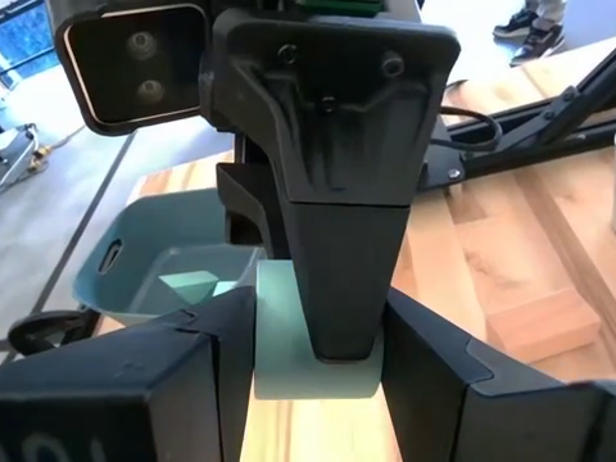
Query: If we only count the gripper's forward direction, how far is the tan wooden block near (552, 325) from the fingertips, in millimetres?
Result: 142
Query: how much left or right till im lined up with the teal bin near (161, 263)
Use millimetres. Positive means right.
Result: -145
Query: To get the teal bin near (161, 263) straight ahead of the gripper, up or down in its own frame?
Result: down
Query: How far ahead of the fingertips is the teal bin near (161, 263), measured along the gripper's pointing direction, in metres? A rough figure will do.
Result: 0.36
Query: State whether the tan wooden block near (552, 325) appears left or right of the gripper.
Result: right
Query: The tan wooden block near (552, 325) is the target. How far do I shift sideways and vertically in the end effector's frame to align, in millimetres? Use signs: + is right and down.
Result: (176, 95)
